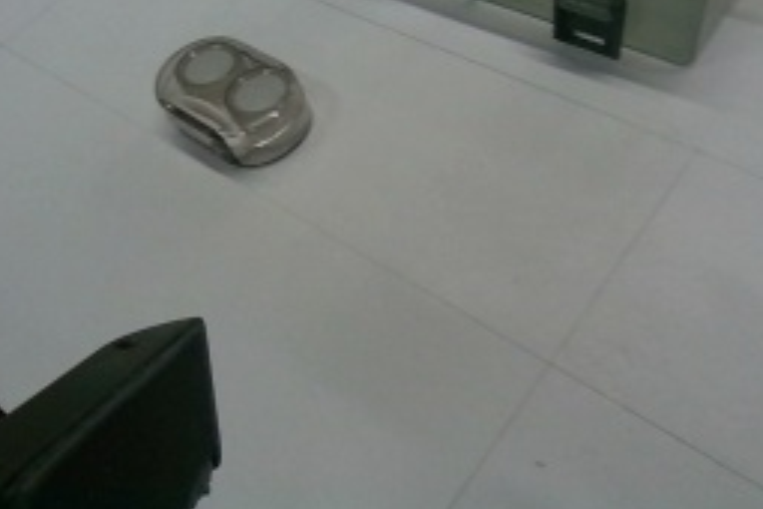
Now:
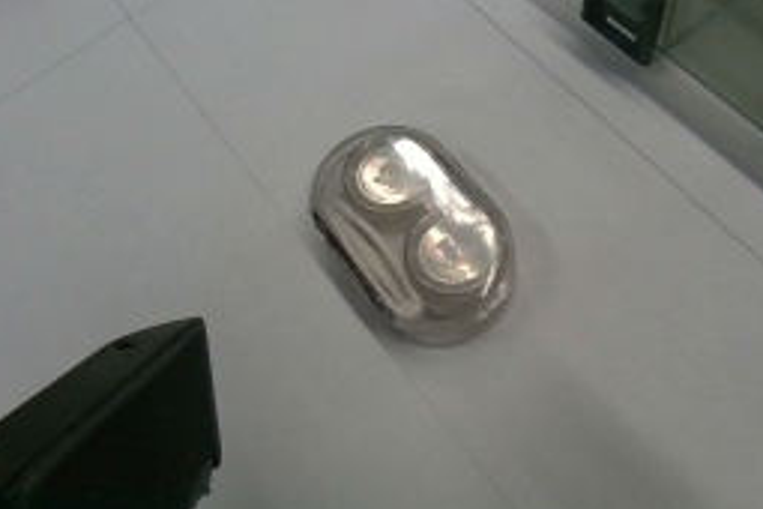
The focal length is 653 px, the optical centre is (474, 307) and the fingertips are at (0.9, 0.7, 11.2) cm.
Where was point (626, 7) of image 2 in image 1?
out of view
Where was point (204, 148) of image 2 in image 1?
[75, 105]
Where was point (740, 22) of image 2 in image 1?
out of view
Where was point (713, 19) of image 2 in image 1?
out of view
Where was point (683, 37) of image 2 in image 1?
out of view
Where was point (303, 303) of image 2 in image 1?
[169, 172]
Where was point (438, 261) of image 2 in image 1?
[250, 101]
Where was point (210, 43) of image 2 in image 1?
[67, 44]
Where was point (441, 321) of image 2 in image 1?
[263, 144]
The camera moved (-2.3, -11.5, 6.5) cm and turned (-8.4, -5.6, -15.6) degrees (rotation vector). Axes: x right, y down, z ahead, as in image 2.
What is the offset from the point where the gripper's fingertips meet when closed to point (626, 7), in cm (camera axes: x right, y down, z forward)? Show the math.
Match in image 1: out of view, so can't triangulate
Estimated depth ≈ 17.9 cm
Right of the camera = (x - centre x) · depth / focal length = (626 - 474) · 17.9 / 653 = 4.2 cm
Down from the camera = (y - centre y) · depth / focal length = (7 - 307) · 17.9 / 653 = -8.2 cm
From the fingertips = (right, down, depth) - fingertips = (4.2, -8.2, 17.9) - (0.9, 0.7, 11.2) = (3.3, -8.9, 6.7) cm
Would closing now pinch that exact spot? no
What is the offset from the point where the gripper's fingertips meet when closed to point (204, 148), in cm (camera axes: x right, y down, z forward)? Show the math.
Match in image 1: (75, 105)
Lens distortion: small
With the camera's turn undone = (75, 105) rotated by (8.4, 5.6, 15.6) degrees = (215, -87)
Parallax in y = -87 - 148 = -235 px
Pixels from centre = -87 - 307 = -394 px
Depth = (focal length · move down - pixels from centre · move ahead) / parallax = (653 · (-11.5) - (-394) · 6.5) / (-235) = (-7509.5 - (-2561)) / (-235) = -4948.5 / (-235) = 21.1 cm
Right of the camera = (x - centre x) · depth / focal length = (204 - 474) · 21.1 / 653 = -8.7 cm
Down from the camera = (y - centre y) · depth / focal length = (148 - 307) · 21.1 / 653 = -5.1 cm
From the fingertips = (right, down, depth) - fingertips = (-8.7, -5.1, 21.1) - (0.9, 0.7, 11.2) = (-9.6, -5.8, 9.9) cm
Would closing now pinch that exact spot? no
